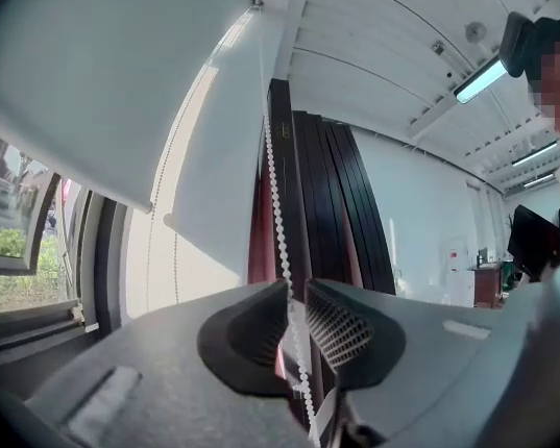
### Give me the depth of pixel 378,110. Use cm. No need to be exact.
136 centimeters

### Depth reading at pixel 410,206? Use cm. No need to be exact.
155 centimeters

### How far is pixel 179,273 from where the picture was taken? Use cm. No need to be exact.
25 centimeters

### how far away is pixel 405,132 from the camera in this shot
Use cm. No need to be exact.
153 centimeters

